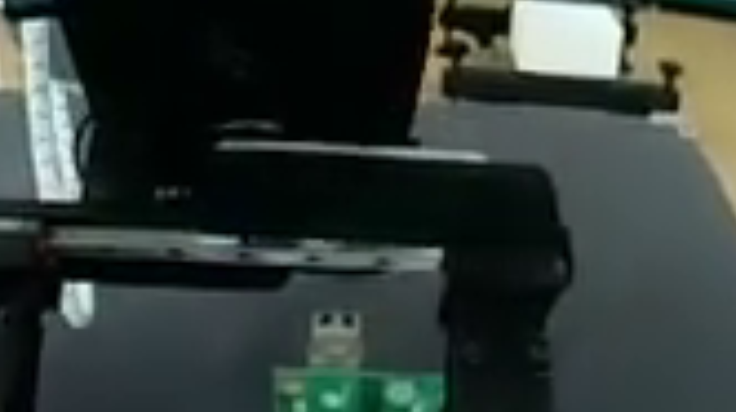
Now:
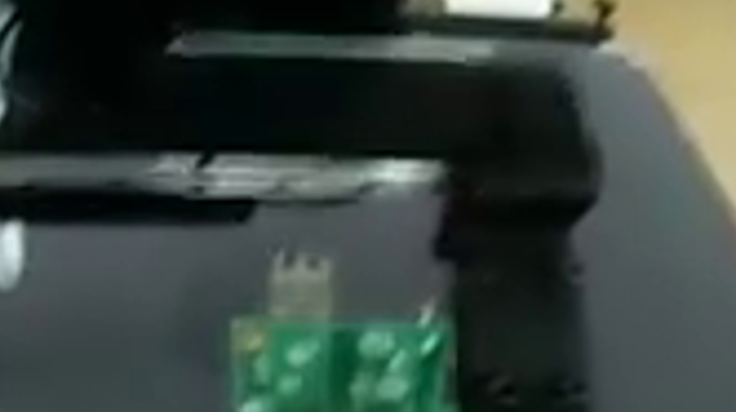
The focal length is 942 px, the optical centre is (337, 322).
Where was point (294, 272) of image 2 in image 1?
[331, 328]
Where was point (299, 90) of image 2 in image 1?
[328, 177]
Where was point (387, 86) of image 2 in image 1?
[400, 183]
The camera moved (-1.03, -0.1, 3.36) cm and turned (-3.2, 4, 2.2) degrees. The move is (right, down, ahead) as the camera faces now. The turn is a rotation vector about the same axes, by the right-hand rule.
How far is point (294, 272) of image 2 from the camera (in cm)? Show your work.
Same point in image 1: (331, 328)
Lens distortion: small
With the camera's turn undone = (331, 328) rotated by (3.2, -4, -2.2) degrees = (264, 277)
Shift in x = 264 − 294 = -30 px
Pixels from centre = 264 − 337 = -73 px
Depth = (focal length × move right − pixels from centre × move ahead) / shift = (942 × (-1.03) − (-73) × 3.36) / (-30) = (-970.26 − (-245.28)) / (-30) = -724.98 / (-30) = 24.2 cm
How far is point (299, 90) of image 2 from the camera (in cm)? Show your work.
Same point in image 1: (328, 177)
Lens distortion: small
With the camera's turn undone = (328, 177) rotated by (3.2, -4, -2.2) degrees = (255, 124)
Shift in x = 255 − 299 = -44 px
Pixels from centre = 255 − 337 = -82 px
Depth = (focal length × move right − pixels from centre × move ahead) / shift = (942 × (-1.03) − (-82) × 3.36) / (-44) = (-970.26 − (-275.52)) / (-44) = -694.74 / (-44) = 15.8 cm
